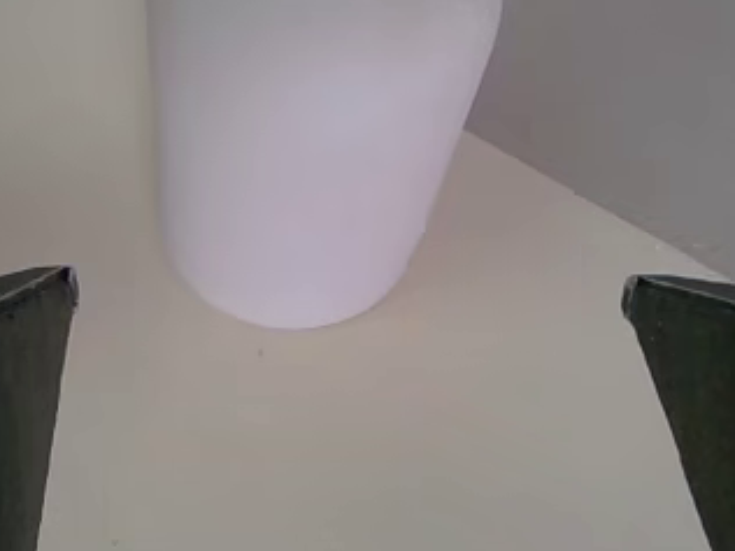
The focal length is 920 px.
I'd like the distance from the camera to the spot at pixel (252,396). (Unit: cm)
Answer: 25.4
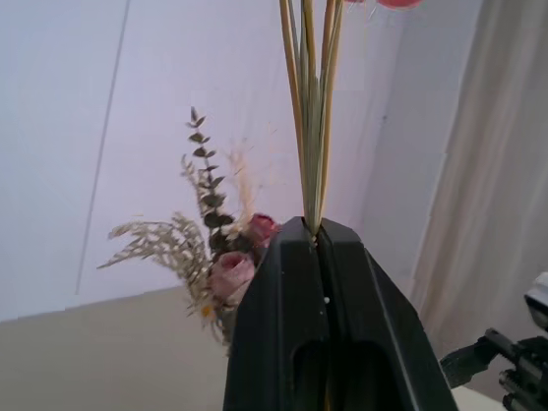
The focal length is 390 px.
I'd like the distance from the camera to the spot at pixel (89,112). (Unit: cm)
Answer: 62.9
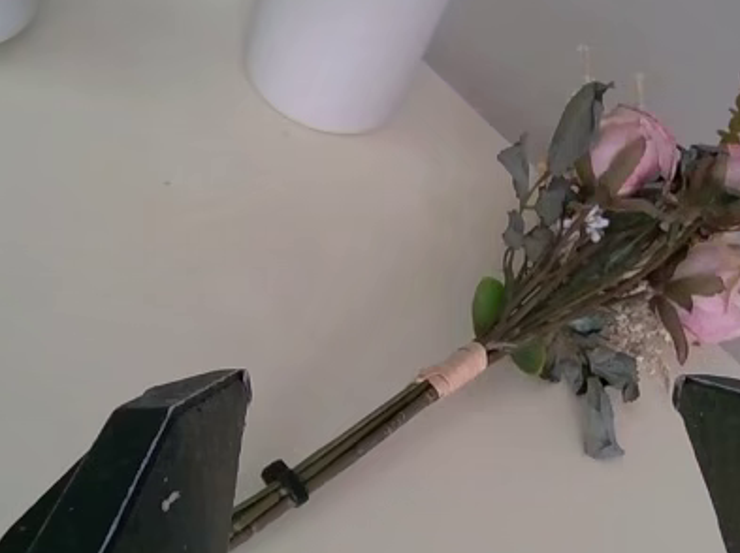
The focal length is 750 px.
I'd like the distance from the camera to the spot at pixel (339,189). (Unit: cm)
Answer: 34.3
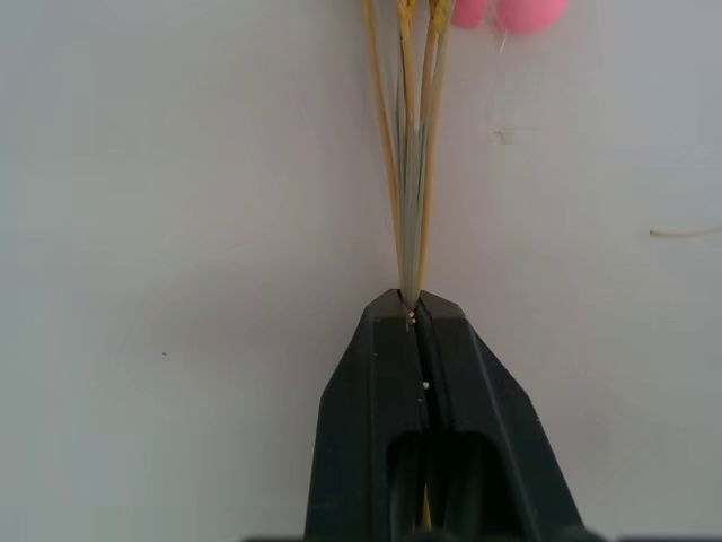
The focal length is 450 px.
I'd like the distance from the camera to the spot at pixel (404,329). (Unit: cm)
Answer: 7.8
